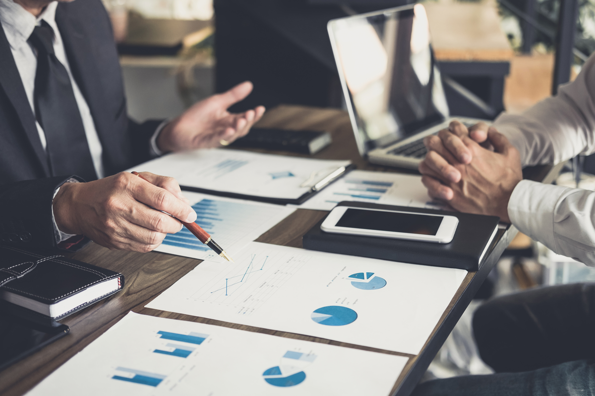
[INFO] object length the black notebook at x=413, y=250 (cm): 19.1
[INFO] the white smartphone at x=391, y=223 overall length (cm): 13.7
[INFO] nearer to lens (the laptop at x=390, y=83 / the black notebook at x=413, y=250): black notebook
